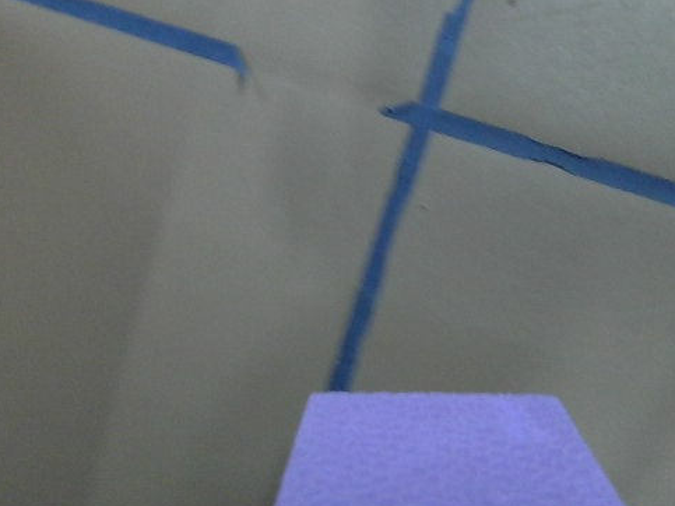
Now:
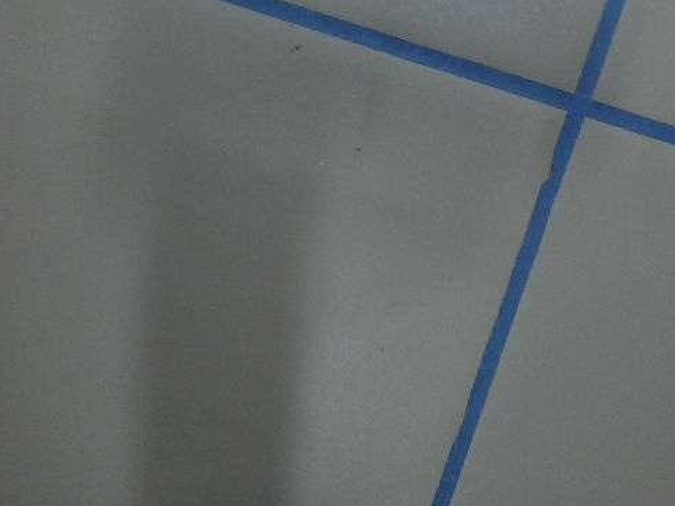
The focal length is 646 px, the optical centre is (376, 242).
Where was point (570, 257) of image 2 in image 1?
out of view
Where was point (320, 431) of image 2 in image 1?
out of view
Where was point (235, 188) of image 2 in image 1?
out of view
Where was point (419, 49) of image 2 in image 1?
out of view
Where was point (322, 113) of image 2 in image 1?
out of view
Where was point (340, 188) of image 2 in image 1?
out of view
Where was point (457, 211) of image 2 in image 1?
out of view
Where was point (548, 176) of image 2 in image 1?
out of view
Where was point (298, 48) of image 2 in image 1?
out of view
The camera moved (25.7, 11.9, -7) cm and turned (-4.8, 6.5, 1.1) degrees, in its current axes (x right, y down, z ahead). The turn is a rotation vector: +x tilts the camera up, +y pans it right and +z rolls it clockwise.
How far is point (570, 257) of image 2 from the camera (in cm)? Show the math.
Match in image 1: out of view, so can't triangulate
Depth by eye: about 36.6 cm
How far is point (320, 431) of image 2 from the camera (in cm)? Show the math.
Match in image 1: out of view, so can't triangulate
Depth by eye: about 37.5 cm
